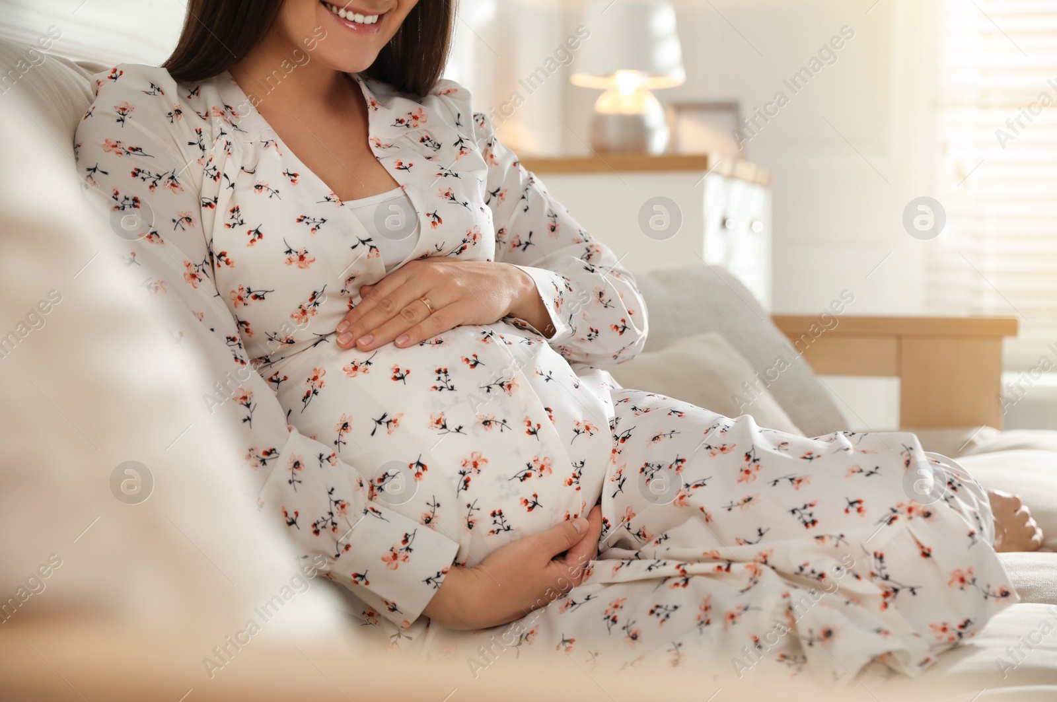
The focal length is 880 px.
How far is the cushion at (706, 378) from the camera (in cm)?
141.5
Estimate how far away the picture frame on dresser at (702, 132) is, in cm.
314.8
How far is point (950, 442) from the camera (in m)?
1.585
